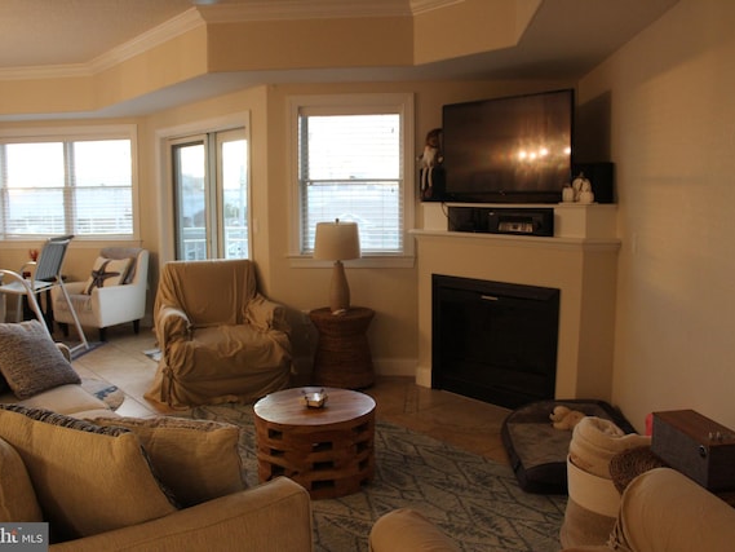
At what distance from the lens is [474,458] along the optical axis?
3.44m

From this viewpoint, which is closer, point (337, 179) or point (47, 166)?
point (337, 179)

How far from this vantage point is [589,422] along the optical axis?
2572mm

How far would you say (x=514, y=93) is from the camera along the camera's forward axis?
4.70 m

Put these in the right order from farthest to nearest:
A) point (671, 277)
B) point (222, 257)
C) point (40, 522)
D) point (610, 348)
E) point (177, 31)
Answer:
point (222, 257) > point (177, 31) > point (610, 348) > point (671, 277) > point (40, 522)

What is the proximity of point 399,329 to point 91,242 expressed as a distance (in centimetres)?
370

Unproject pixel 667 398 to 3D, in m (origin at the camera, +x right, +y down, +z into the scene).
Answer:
(1.40, 0.57, 3.06)

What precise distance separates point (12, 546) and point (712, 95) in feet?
8.99

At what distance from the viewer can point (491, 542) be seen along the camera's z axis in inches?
103

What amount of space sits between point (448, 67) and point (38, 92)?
423 centimetres

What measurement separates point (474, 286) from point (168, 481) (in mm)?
3047

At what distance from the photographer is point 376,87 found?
15.9ft

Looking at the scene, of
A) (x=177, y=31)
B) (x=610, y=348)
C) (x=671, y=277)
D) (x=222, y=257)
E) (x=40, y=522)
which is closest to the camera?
(x=40, y=522)

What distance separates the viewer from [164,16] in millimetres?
4596

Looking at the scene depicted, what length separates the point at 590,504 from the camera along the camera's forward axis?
8.02 ft

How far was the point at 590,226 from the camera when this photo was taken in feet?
12.4

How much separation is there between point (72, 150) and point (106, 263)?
1391 millimetres

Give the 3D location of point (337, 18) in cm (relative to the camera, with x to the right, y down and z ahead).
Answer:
(-20, -171, 437)

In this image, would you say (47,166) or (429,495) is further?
(47,166)

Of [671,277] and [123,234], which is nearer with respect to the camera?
[671,277]

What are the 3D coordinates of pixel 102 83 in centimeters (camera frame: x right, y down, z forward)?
(-242, -176, 602)

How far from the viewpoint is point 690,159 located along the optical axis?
2799 millimetres

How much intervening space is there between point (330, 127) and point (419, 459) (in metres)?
2.65
